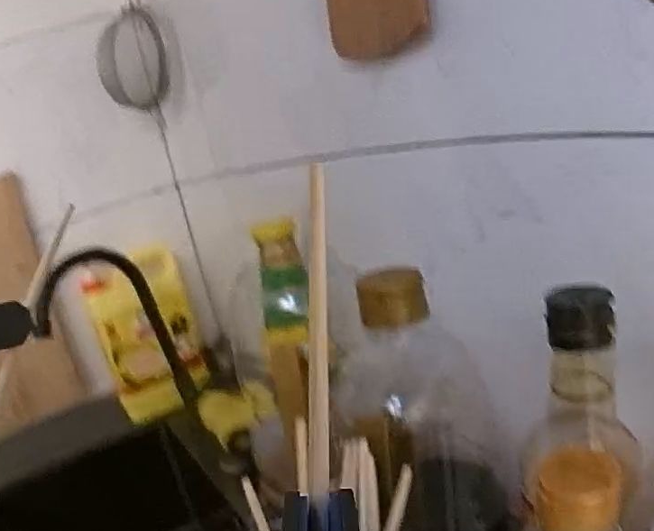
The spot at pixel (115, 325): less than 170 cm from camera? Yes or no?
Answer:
yes
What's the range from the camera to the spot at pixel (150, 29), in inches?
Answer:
25.0 in from the camera.
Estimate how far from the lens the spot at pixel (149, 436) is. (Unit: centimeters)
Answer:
Roughly 75.4 cm from the viewpoint.
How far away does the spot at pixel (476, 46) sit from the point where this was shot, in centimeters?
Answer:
Roughly 28.4 cm from the viewpoint.
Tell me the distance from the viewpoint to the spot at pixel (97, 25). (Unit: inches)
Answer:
The spot at pixel (97, 25) sits about 29.8 in away.
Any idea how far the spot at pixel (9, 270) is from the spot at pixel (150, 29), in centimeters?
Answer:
Roughly 38.4 cm.
